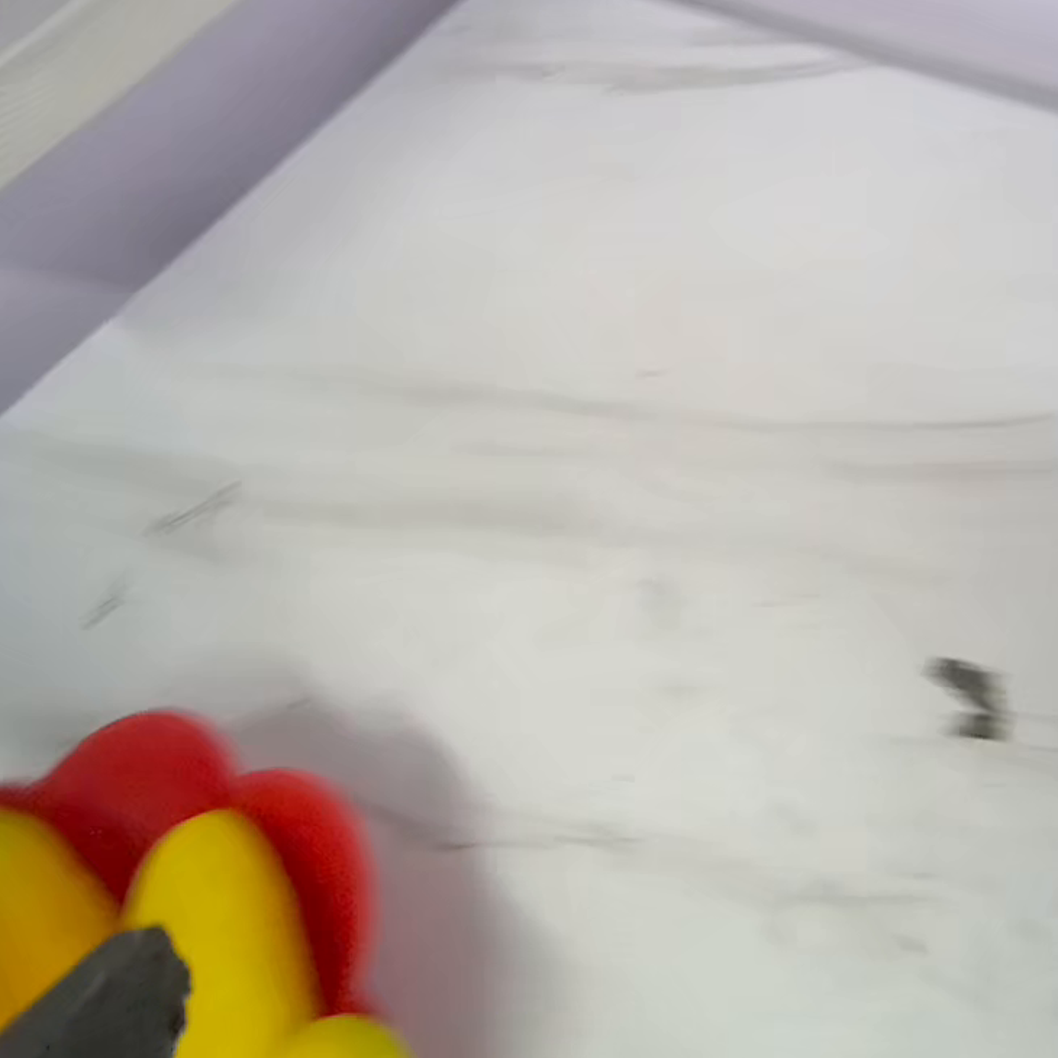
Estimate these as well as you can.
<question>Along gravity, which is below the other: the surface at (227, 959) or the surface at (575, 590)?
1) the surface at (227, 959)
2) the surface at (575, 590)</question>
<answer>2)</answer>
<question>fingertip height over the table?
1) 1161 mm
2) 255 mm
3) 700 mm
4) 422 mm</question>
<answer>2)</answer>
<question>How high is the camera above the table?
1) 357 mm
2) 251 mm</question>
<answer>1)</answer>
